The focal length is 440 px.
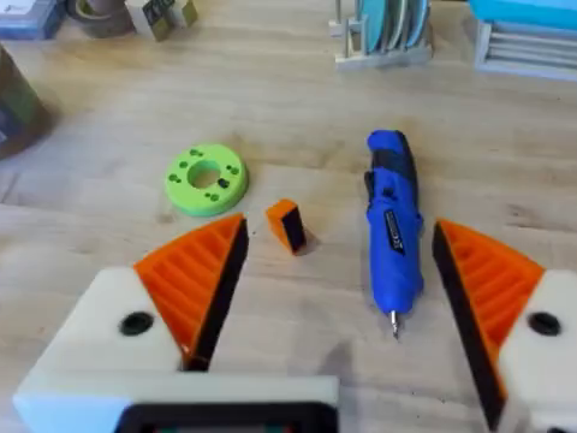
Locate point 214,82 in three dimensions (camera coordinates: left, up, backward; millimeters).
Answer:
(98, 179, -596)

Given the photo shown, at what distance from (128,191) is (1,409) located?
24.0 cm

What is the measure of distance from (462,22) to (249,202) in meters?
0.397

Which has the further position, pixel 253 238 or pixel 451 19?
pixel 451 19

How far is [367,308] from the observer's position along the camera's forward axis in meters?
0.425

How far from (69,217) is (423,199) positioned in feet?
1.307

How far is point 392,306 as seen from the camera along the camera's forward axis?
388 mm

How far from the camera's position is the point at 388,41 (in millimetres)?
542

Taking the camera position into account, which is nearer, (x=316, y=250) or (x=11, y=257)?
(x=316, y=250)

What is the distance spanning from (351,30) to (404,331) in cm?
41.5

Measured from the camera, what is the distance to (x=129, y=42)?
65.7cm

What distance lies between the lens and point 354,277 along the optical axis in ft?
1.447

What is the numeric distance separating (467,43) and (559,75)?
0.125 metres

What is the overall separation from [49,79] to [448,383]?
2.081 feet

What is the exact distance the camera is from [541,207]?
1.468 feet

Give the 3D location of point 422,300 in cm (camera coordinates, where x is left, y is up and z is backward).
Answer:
(-13.1, -8.2, -42.1)

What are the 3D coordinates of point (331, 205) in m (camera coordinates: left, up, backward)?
(-0.047, 0.013, -0.483)

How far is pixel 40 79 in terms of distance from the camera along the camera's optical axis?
64.2 cm

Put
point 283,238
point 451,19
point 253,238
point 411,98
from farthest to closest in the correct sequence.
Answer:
point 451,19 > point 411,98 > point 253,238 > point 283,238

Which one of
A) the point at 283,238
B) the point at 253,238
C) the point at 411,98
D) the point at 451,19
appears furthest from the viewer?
the point at 451,19

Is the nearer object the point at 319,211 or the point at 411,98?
the point at 319,211

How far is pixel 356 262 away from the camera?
448 millimetres

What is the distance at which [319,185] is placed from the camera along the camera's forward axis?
1.630 feet
